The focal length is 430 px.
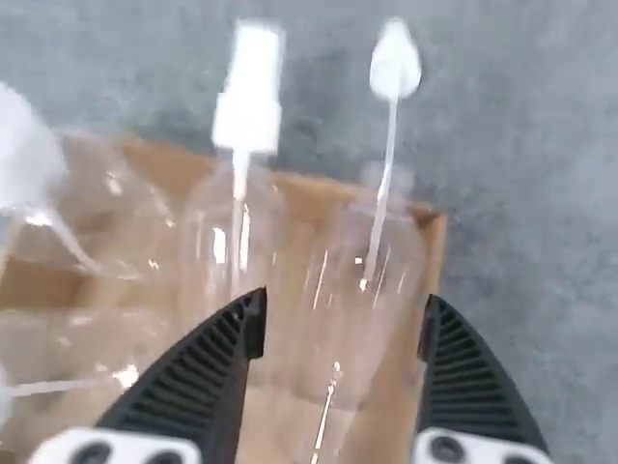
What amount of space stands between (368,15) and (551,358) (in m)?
0.20

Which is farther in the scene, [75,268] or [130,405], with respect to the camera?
[75,268]

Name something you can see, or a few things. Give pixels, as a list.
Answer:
- cardboard box (425, 227)
- clear bottle (372, 262)

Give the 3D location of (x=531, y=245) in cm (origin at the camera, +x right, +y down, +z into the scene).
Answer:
(10.3, 0.6, 21.0)

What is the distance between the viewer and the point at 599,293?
204 mm

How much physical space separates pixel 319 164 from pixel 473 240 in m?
0.09

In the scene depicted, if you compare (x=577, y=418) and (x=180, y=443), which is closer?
(x=180, y=443)

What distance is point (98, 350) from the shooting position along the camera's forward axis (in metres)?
0.21

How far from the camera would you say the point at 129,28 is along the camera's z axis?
0.25 metres

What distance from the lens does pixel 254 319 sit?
4.64 inches

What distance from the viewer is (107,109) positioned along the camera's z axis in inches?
9.49

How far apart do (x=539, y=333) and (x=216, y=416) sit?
0.17 meters

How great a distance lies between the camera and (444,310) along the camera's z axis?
121 mm

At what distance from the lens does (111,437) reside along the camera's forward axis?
7.3cm

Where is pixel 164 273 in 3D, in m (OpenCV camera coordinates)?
(-0.075, 0.020, 0.213)

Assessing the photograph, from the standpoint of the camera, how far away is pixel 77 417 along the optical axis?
0.20 m

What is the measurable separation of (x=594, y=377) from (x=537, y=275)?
5.1cm

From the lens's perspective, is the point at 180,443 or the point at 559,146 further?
the point at 559,146
